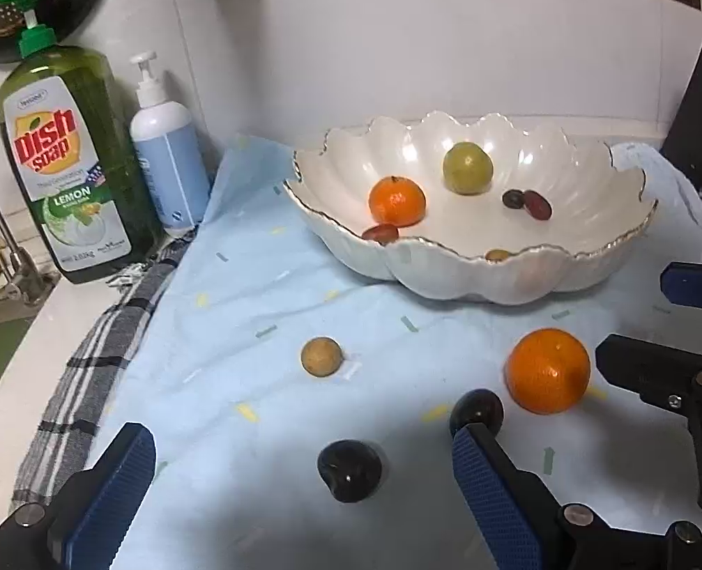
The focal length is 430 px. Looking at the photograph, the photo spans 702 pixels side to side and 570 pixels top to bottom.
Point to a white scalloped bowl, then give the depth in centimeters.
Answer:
(448, 278), 22.8 centimeters

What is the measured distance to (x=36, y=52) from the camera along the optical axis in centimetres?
25.4

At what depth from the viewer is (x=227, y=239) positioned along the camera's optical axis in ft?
1.24

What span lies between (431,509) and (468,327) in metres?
0.12

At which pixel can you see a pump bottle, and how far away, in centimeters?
[167,152], 34.7 centimeters

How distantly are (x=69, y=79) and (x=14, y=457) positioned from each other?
0.29m

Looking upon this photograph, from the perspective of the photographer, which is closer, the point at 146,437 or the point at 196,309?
the point at 146,437

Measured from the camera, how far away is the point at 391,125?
1.374 feet

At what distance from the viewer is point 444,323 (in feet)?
0.86

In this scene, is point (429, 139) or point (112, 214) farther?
point (429, 139)

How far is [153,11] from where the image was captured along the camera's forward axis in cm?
32.7

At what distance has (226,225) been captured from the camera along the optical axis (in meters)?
0.40

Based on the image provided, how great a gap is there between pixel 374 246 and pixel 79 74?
11.04 inches

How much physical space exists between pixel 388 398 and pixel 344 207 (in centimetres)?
19.3

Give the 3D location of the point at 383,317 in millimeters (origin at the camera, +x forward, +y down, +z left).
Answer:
(273, 21, -21)

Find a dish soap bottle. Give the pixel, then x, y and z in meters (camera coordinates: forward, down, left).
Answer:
(68, 166), at (0.295, -0.105, 0.234)

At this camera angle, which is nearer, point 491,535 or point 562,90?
point 491,535

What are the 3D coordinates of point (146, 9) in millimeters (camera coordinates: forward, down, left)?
(324, -279, 191)

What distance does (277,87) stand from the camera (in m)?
0.40

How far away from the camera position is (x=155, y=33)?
1.121 ft

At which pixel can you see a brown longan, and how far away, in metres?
(321, 357), 0.232 metres
